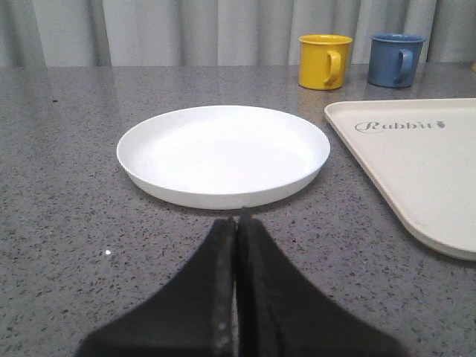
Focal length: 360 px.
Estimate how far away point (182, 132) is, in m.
0.392
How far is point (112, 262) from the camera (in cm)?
21.8
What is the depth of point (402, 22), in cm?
70.0
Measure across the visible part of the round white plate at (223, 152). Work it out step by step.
Physical span ≈ 17.3 cm
Edge pixels: (117, 157), (328, 157)
Span in the image = 328 - 117 = 211 px
